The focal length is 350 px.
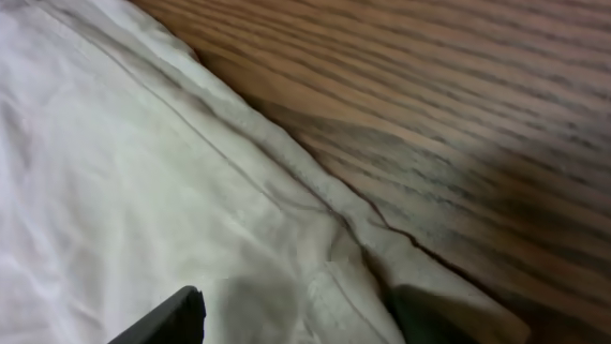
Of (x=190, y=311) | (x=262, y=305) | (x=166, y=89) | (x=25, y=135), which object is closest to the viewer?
(x=190, y=311)

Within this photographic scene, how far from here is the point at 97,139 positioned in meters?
0.154

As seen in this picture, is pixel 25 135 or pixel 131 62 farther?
pixel 25 135

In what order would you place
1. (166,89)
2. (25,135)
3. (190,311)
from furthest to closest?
(25,135) → (166,89) → (190,311)

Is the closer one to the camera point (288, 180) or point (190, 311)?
point (190, 311)

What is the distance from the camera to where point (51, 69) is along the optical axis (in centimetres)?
16.6

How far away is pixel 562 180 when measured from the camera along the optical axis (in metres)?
0.090

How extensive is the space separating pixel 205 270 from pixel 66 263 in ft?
0.266

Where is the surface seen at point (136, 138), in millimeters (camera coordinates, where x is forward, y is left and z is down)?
(144, 71, -14)

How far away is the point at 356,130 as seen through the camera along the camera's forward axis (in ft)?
0.379

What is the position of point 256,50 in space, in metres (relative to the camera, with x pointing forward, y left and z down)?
(0.136, 0.019, -0.047)

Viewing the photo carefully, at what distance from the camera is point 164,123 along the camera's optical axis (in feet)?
0.453

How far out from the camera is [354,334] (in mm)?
96

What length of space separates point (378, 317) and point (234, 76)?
0.103 meters

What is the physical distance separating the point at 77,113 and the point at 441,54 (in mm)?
157

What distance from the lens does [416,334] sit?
7.5cm

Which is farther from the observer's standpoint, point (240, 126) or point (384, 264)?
point (240, 126)

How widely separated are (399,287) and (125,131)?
12.5 cm

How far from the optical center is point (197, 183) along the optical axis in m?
0.130

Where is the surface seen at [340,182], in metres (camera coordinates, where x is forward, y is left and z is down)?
(0.114, -0.011, 0.004)

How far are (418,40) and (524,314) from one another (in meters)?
0.083

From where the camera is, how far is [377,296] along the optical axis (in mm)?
99

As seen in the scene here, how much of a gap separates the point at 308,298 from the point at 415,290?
0.104 feet
